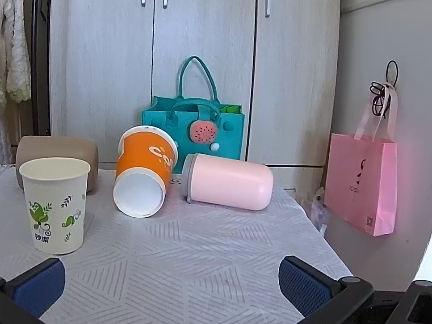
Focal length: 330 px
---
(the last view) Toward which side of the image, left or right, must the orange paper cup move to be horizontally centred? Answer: right
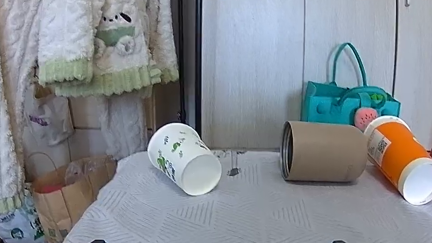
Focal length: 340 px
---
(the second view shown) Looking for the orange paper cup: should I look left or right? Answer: right
